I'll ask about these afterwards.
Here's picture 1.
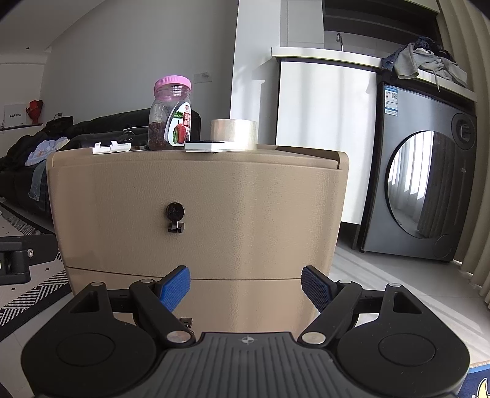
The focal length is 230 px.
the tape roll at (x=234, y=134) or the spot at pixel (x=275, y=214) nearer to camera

The spot at pixel (x=275, y=214), it seems.

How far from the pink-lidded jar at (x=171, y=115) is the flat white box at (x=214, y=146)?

Estimated: 12.3 centimeters.

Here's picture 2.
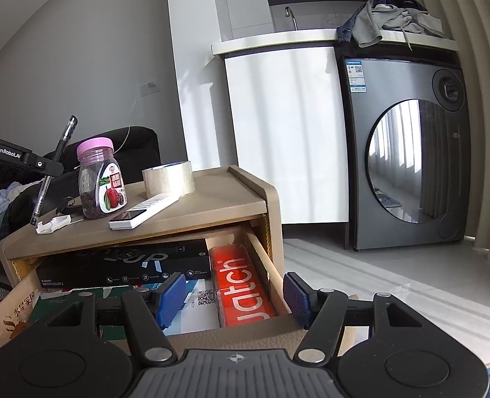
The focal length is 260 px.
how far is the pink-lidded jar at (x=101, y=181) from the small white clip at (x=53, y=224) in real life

The distance is about 10.5 centimeters.

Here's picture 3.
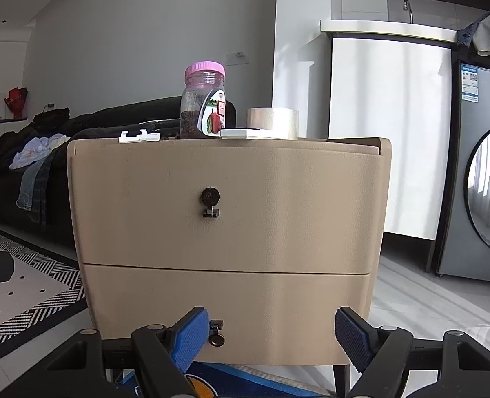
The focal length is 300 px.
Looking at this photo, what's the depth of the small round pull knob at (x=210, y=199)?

The small round pull knob at (x=210, y=199) sits about 35.0 centimeters away.

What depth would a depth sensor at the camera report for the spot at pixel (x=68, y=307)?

Around 73.9 centimeters.

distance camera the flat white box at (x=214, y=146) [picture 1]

Roughly 24.6 centimeters from the viewpoint.

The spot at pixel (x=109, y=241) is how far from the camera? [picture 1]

26.3 centimeters or so.

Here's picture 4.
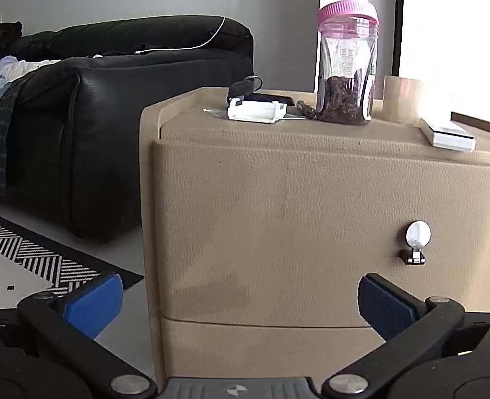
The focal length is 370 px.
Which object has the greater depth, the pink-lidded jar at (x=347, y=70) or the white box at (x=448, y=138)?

The pink-lidded jar, by depth.

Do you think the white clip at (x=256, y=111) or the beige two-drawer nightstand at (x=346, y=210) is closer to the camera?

It looks like the beige two-drawer nightstand is nearer.

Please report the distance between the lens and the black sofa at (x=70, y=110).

Somewhere near 78.3 centimeters.

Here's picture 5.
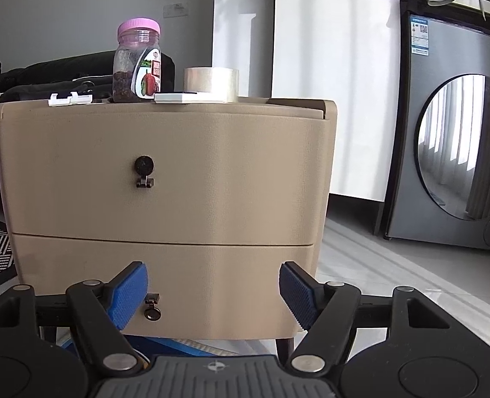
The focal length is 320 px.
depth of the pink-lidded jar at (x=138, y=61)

Approximately 38.4 centimeters.

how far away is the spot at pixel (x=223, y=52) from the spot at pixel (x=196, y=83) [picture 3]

That's roughly 163.4 centimeters.

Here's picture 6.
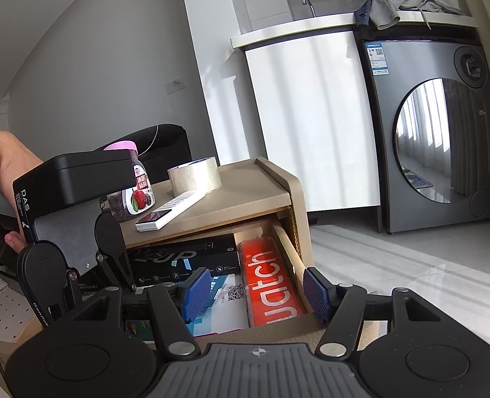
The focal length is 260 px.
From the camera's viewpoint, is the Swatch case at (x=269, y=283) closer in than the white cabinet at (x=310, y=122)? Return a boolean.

True

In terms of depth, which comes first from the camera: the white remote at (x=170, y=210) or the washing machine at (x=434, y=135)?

The white remote, I think.

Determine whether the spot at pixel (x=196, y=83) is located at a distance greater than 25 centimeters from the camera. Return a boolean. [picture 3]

True

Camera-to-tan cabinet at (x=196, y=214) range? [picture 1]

The depth is 26.3 centimeters.

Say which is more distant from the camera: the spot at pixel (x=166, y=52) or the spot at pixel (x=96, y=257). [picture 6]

The spot at pixel (x=166, y=52).

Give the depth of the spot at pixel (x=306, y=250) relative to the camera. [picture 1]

About 29.2 centimeters.

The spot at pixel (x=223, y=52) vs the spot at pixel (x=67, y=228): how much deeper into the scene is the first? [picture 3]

The spot at pixel (x=223, y=52) sits 80.7 centimeters further back.

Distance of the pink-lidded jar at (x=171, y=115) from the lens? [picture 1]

The camera is 30.7 centimeters from the pink-lidded jar at (x=171, y=115).

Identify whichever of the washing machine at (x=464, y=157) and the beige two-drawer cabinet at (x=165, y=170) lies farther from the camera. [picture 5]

The washing machine is the farther one.

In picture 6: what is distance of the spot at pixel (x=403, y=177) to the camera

85.1 centimeters from the camera.

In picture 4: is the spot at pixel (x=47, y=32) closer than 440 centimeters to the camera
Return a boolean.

True

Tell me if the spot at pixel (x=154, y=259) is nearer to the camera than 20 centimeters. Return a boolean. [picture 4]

False

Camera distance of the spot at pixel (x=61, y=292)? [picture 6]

14.2 centimeters or so.

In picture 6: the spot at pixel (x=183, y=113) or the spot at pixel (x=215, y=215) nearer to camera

The spot at pixel (x=215, y=215) is nearer the lens.

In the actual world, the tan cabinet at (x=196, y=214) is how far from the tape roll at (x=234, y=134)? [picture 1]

The distance is about 17.7 centimeters.

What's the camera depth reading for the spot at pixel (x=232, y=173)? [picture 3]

The spot at pixel (x=232, y=173) sits about 35.0 centimeters away.

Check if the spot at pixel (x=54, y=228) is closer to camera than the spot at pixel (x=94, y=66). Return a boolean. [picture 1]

True

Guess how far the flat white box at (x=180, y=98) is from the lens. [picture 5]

That's 32.1 centimeters.

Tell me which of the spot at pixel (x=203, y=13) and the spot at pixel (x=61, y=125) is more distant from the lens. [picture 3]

I'd go with the spot at pixel (x=61, y=125).

